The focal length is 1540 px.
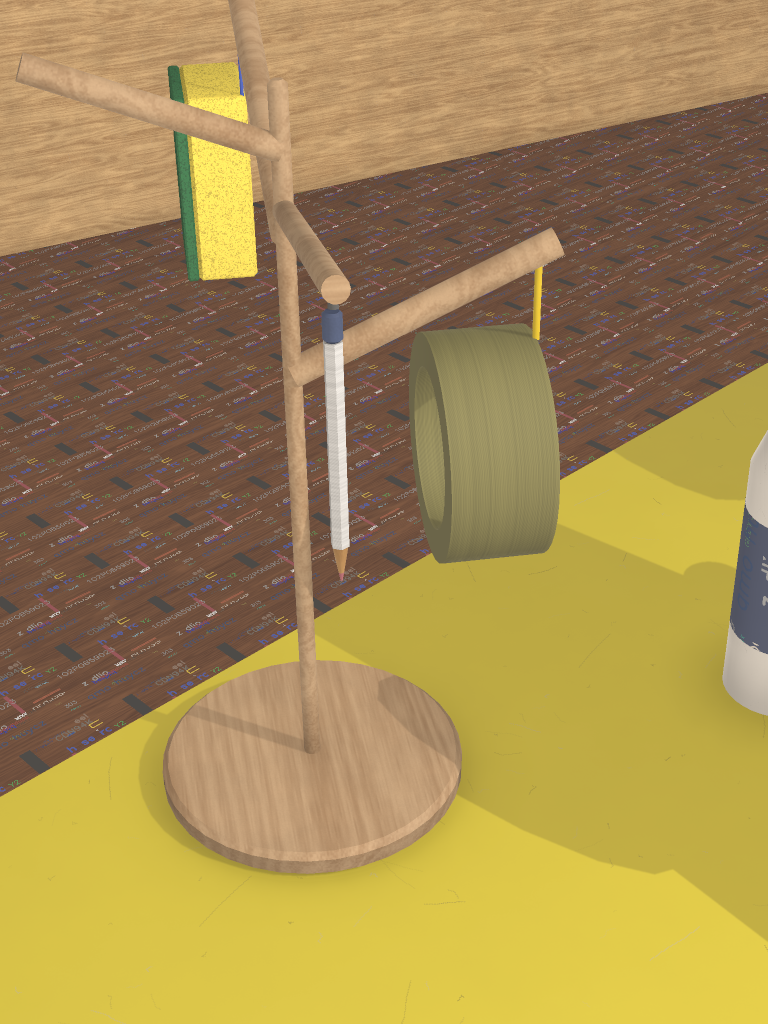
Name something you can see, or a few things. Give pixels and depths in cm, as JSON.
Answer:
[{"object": "pencil", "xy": [336, 434], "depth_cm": 52.5}]

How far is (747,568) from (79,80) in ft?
1.370

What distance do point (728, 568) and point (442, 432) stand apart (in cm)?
34.0

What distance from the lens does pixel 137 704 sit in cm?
212.5

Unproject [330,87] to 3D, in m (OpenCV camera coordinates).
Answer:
(-0.129, -1.021, 3.695)

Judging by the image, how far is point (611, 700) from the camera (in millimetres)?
840

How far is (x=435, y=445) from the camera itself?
29.48 inches

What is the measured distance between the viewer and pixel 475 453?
0.659 m

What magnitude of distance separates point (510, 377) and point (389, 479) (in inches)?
77.06

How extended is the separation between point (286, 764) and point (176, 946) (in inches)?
4.57

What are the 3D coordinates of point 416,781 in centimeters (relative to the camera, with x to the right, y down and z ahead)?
(1.6, 13.5, 76.7)

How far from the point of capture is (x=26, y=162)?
11.167 feet

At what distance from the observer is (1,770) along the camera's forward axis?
2.015 metres

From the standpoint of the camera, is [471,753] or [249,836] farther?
[471,753]

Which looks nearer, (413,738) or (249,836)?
(249,836)

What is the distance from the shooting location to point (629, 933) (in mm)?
700

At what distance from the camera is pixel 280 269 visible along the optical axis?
64.4cm

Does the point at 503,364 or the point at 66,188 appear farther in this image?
the point at 66,188
